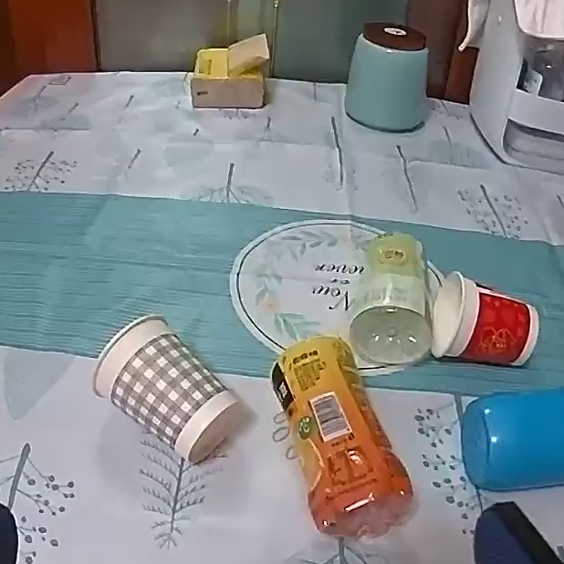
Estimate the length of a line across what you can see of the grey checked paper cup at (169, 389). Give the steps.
Actual size ≈ 6.1 cm
Opposite edges: (136, 422), (200, 360)
Apparent size = sqrt((200 - 136)^2 + (422 - 360)^2) = 89 px
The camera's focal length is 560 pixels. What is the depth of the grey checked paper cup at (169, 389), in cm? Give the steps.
Distance = focal length * actual size / apparent size = 560 * 6.1 / 89 = 38.4 cm
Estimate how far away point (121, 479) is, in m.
0.383
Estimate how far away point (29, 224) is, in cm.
57.8
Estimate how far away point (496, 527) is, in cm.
10.5
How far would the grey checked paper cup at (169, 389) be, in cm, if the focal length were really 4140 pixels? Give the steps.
Distance = focal length * actual size / apparent size = 4140 * 6.1 / 89 = 283.8 cm
